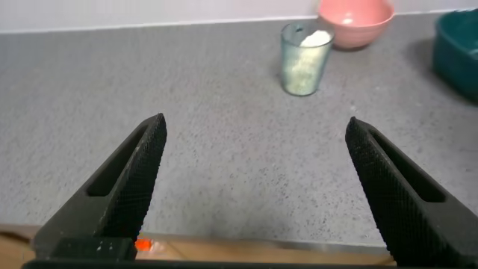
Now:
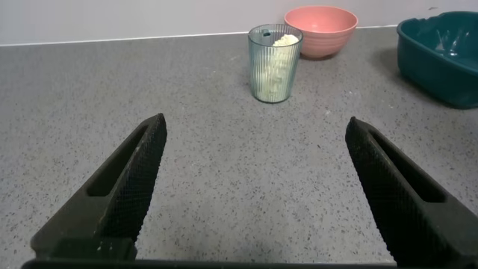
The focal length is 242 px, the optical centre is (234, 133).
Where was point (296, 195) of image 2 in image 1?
[316, 184]
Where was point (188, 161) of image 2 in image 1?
[223, 148]
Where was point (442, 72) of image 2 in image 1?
[476, 73]
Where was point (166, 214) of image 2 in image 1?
[204, 192]
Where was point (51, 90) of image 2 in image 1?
[102, 75]
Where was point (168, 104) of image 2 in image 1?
[204, 94]
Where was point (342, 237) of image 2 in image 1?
[353, 223]
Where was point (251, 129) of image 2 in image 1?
[279, 121]
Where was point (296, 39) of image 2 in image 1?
[327, 38]
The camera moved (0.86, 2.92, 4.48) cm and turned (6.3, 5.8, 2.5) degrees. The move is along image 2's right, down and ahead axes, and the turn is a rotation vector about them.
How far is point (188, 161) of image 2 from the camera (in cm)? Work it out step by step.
Same point in image 1: (223, 148)
Lens distortion: small
With the camera's turn undone = (223, 148) rotated by (-6.3, -5.8, -2.5) degrees = (199, 176)
Disparity in y = 176 - 161 = 15 px
Pixels from centre = 176 - 133 = 43 px
Depth = (focal length * move down - pixels from centre * move ahead) / disparity = (242 * 2.92 - 43 * 4.48) / 15 = (706.64 - 192.64) / 15 = 514 / 15 = 34.3 cm
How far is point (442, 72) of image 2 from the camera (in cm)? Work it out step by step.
Same point in image 1: (476, 73)
Lens distortion: small
With the camera's turn undone = (476, 73) rotated by (-6.3, -5.8, -2.5) degrees = (425, 96)
Disparity in y = 96 - 72 = 24 px
Pixels from centre = 96 - 133 = -37 px
Depth = (focal length * move down - pixels from centre * move ahead) / disparity = (242 * 2.92 - (-37) * 4.48) / 24 = (706.64 - (-165.76)) / 24 = 872.4 / 24 = 36.4 cm
